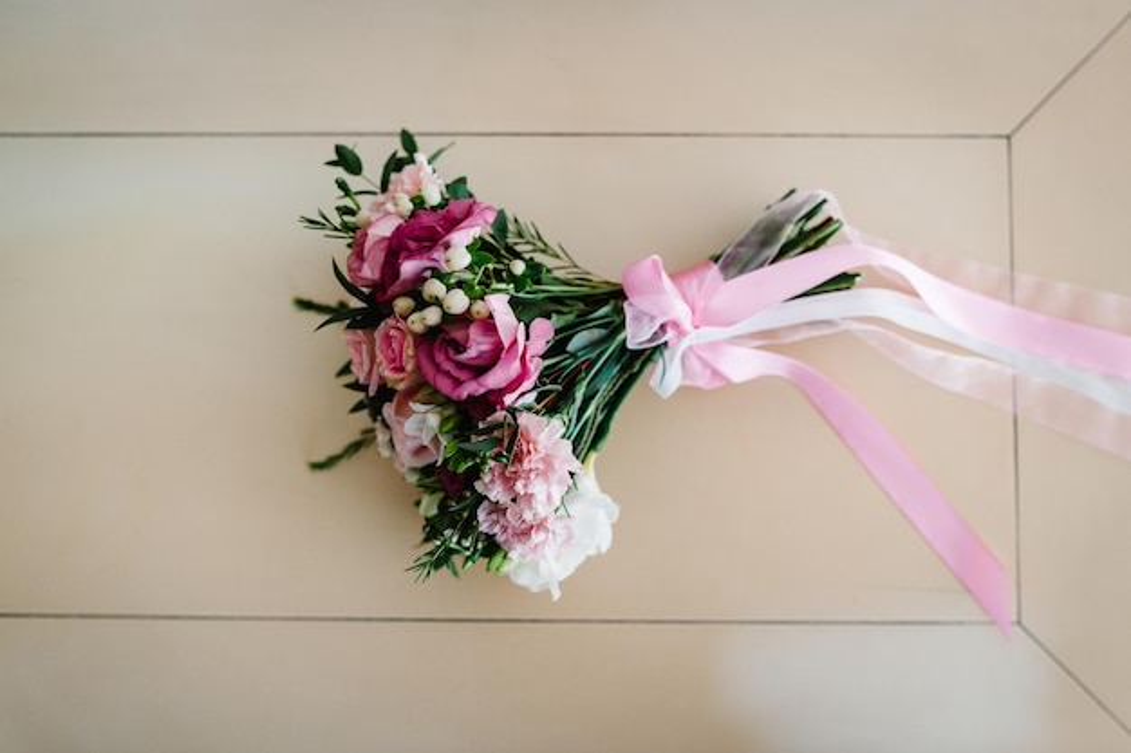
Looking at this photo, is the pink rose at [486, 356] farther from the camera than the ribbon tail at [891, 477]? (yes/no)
no
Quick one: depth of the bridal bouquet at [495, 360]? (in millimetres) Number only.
516
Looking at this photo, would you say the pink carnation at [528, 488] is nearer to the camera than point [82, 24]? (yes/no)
yes
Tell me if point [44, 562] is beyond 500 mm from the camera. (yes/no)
yes
